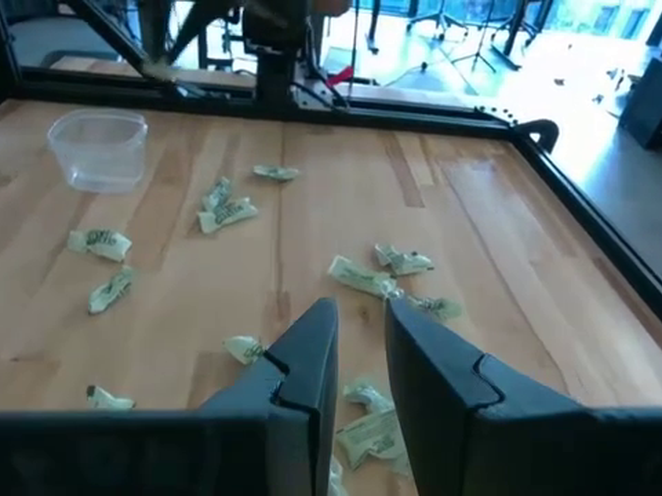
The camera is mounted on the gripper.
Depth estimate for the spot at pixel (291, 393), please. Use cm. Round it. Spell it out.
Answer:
six centimetres
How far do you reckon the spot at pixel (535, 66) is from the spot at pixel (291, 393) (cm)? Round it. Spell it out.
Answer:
four hundred sixty-nine centimetres
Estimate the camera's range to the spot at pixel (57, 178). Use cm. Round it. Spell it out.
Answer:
forty-seven centimetres
